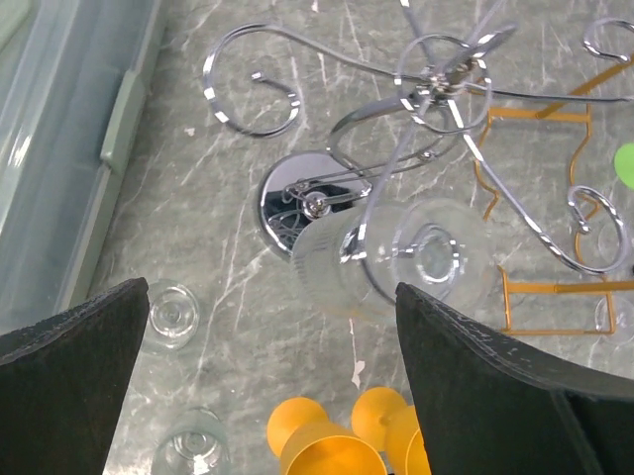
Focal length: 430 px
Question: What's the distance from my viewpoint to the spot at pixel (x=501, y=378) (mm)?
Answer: Approximately 78 millimetres.

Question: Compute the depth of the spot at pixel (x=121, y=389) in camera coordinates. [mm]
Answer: Close to 122 millimetres.

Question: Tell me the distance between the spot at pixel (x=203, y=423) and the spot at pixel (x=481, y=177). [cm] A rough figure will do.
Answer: Best guess: 48 centimetres.

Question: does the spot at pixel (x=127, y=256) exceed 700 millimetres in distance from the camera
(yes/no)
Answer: No

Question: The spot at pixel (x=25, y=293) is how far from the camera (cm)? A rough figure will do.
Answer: It's roughly 32 centimetres from the lens.

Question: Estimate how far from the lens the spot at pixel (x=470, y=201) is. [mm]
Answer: That's 599 millimetres.

